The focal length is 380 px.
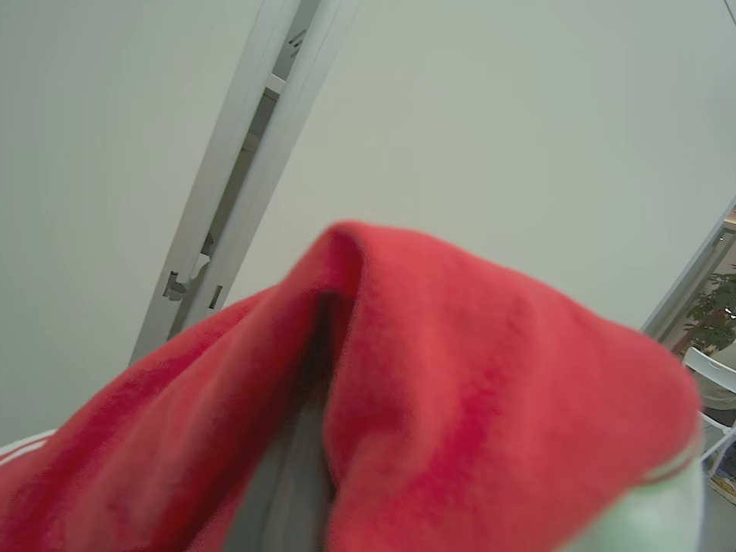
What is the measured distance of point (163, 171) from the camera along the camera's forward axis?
1.327 ft

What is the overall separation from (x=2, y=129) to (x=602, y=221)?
0.86 meters

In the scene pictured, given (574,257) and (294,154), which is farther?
(574,257)

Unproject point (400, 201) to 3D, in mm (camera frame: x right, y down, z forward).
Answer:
(45, -103, 531)

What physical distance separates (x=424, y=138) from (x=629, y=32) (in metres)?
0.35

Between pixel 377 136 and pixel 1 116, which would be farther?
pixel 377 136

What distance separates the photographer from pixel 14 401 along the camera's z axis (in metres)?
0.42

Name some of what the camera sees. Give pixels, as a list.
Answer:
- clothing (462, 399)

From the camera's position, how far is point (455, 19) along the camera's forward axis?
46.3cm

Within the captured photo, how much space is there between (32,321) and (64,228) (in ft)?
0.40

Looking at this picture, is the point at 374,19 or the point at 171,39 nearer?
the point at 171,39

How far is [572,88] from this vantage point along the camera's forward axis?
56.8 centimetres

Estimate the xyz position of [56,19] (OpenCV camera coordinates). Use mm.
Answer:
(-281, -234, 322)

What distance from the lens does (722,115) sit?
0.72 meters

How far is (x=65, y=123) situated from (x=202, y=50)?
0.506 ft

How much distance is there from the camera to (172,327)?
47.0 centimetres

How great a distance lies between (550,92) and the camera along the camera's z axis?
1.821ft

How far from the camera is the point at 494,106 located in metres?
0.53
